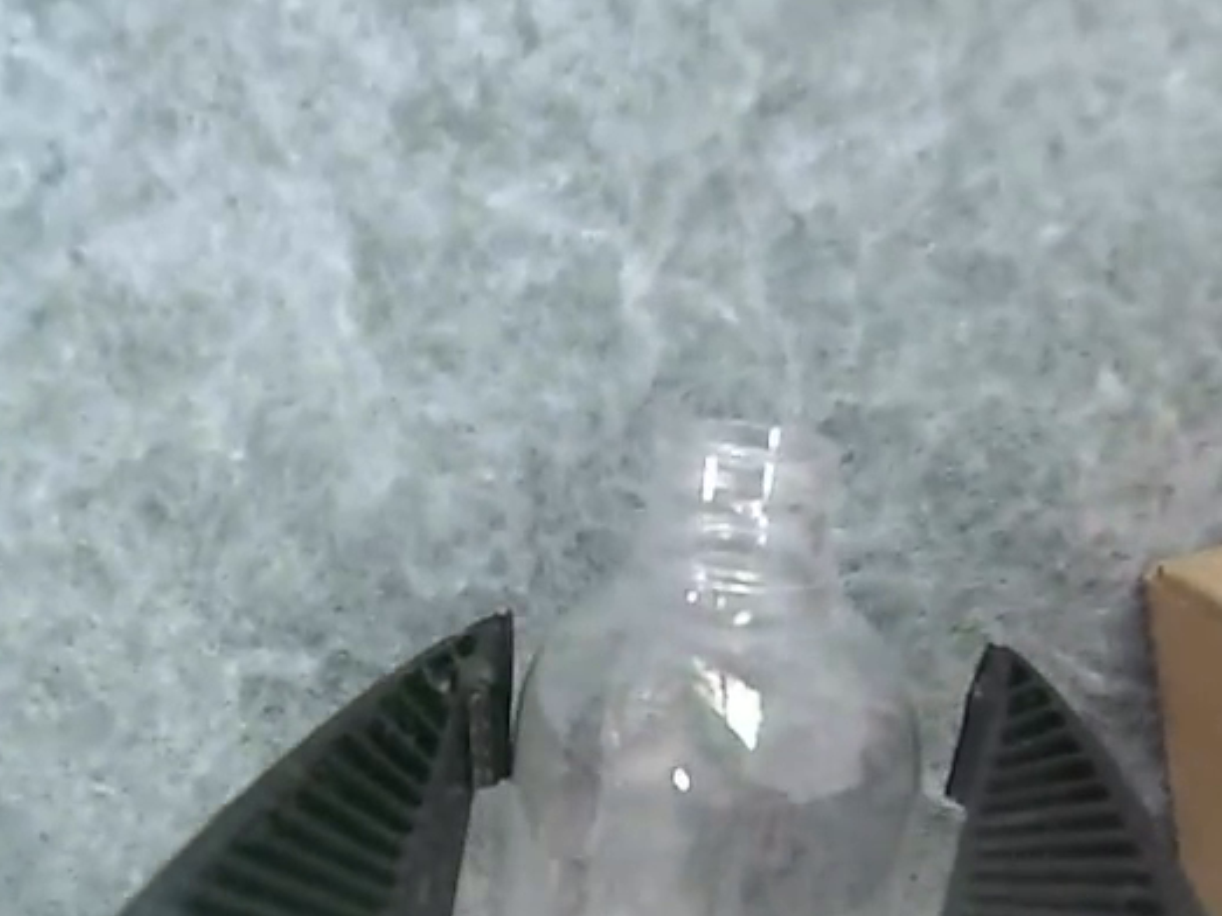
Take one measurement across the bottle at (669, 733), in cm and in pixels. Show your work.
True span ~ 4.9 cm
Edges: (515, 733), (914, 733)
Span in the image = 914 - 515 = 399 px
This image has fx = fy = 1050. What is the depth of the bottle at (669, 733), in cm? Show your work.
Depth = focal length * true span / span in the image = 1050 * 4.9 / 399 = 12.9 cm
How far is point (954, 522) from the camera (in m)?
0.133
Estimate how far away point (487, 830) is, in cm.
12.8
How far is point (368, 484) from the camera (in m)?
0.128
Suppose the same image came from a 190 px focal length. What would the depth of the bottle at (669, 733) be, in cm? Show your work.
Depth = focal length * true span / span in the image = 190 * 4.9 / 399 = 2.3 cm
